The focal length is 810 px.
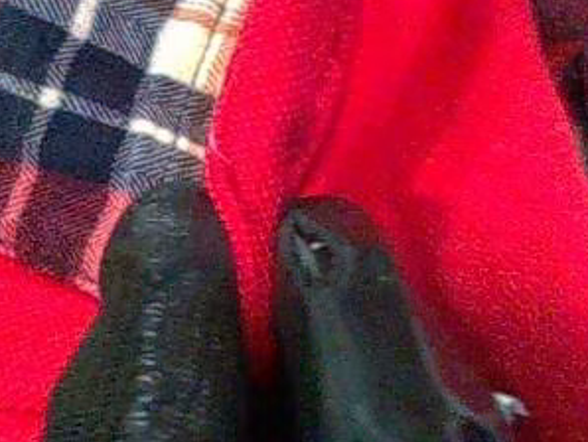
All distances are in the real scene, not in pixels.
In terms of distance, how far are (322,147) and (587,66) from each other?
42 millimetres

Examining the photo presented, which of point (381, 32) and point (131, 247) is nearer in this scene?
point (131, 247)

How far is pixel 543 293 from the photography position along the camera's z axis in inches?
3.54

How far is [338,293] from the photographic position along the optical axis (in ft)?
0.241

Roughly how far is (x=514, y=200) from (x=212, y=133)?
0.115 feet

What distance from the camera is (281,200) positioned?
93 millimetres

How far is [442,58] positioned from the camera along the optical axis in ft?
0.356

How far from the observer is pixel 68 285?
10.1cm

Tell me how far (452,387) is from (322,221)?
0.022 m

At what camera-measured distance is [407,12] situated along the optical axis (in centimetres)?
11.0

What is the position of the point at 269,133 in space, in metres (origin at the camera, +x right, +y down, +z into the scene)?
(-0.003, -0.010, 0.092)

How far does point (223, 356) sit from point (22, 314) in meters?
0.041

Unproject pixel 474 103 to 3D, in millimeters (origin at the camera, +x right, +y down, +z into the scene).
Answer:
(22, -15, 104)

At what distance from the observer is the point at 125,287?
0.234ft

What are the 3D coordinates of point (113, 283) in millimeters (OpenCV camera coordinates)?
(-17, 6, 73)

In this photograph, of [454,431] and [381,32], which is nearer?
[454,431]

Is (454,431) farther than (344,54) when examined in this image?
No

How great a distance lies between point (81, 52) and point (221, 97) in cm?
2.4

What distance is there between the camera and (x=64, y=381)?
0.065m

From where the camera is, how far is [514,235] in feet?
0.307
